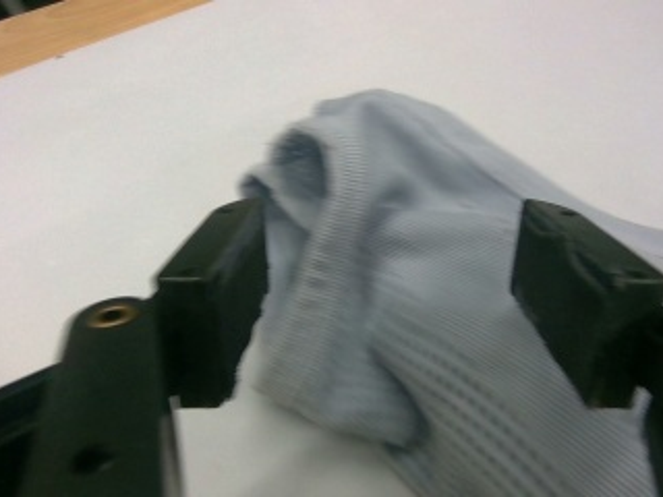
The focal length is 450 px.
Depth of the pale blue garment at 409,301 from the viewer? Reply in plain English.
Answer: The pale blue garment at 409,301 appears at a camera distance of 0.130 meters.
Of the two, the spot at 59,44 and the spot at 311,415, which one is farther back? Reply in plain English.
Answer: When the spot at 59,44 and the spot at 311,415 are compared by camera distance, the farther is the spot at 59,44.
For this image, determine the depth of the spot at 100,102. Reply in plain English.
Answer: From the lens, the spot at 100,102 is about 0.237 meters away.
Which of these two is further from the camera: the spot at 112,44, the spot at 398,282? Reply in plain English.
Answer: Of the spot at 112,44 and the spot at 398,282, the one with the larger depth is the spot at 112,44.
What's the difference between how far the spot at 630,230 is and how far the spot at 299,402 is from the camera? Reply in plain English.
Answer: From the camera, the spot at 630,230 is more distant than the spot at 299,402 by 0.052 meters.
